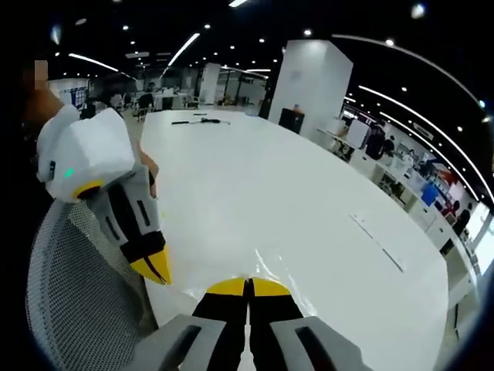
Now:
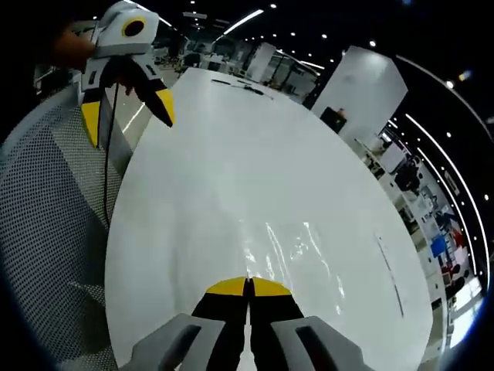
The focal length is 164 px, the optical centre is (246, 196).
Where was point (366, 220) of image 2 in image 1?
[340, 203]
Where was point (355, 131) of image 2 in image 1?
[315, 122]
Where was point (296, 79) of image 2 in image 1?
[247, 88]
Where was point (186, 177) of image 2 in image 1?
[184, 221]
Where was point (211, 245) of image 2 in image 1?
[218, 263]
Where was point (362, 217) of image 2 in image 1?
[335, 202]
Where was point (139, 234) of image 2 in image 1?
hidden
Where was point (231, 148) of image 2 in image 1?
[209, 186]
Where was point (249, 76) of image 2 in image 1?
[203, 101]
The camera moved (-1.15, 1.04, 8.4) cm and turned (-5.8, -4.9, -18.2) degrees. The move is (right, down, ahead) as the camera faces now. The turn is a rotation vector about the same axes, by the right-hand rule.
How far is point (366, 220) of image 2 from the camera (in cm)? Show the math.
Match in image 1: (340, 203)
Lens distortion: too large to triangulate
Estimated depth ≈ 39.6 cm
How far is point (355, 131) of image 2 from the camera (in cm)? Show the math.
Match in image 1: (315, 122)
Lens distortion: too large to triangulate
Estimated depth ≈ 182.4 cm
